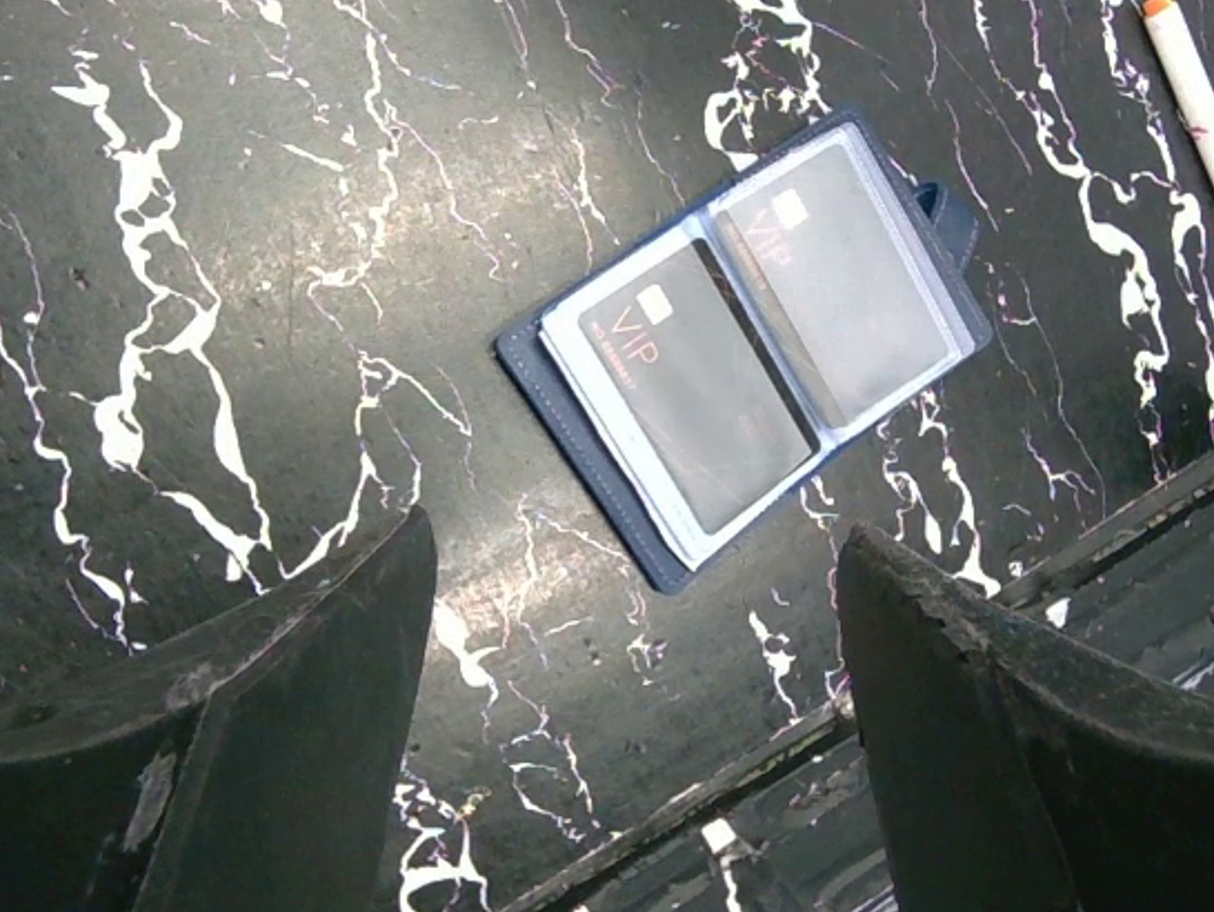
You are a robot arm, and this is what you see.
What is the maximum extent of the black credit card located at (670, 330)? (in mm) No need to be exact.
Best guess, 84 millimeters.
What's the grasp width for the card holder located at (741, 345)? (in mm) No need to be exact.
I'd say 96 millimeters.
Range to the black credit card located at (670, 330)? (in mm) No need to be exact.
I'd say 313 millimeters.
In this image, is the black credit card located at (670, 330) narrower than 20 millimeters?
No
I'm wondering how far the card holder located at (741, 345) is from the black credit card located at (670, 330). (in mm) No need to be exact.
Somewhere around 26 millimeters.
